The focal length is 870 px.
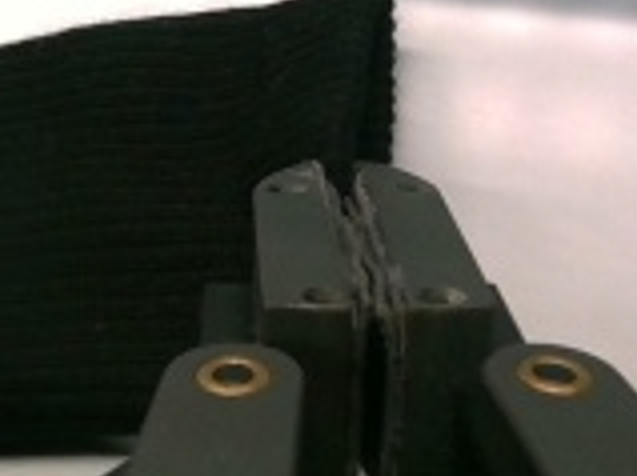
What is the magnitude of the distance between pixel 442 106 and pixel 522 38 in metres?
0.019

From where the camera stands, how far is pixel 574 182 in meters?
0.130

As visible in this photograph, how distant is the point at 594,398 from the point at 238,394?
27 mm

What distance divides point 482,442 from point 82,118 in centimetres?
8.8

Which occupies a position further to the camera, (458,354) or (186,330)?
(186,330)

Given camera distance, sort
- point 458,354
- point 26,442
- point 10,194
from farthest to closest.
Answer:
point 10,194, point 26,442, point 458,354

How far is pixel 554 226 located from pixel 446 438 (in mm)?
58

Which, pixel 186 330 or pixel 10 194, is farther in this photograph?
pixel 10 194

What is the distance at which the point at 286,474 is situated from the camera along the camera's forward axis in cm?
5.9

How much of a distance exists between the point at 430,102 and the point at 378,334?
7.1cm

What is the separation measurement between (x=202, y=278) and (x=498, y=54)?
6.6cm

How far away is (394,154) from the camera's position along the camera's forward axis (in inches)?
5.12

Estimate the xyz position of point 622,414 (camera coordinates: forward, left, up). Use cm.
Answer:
(6.5, -2.2, -1.3)

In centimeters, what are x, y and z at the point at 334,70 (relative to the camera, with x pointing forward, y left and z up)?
(12.1, -0.2, 2.4)

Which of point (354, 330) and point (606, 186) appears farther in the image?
point (606, 186)

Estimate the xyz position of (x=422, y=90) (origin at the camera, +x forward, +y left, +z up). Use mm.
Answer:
(141, -17, 24)

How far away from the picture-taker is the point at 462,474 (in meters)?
0.076

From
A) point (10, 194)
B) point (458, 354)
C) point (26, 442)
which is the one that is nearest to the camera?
point (458, 354)

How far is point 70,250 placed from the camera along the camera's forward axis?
116 mm

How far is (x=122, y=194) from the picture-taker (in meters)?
0.121

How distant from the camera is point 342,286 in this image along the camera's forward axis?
77mm

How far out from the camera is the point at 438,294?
7.5 cm

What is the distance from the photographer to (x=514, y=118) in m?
0.137
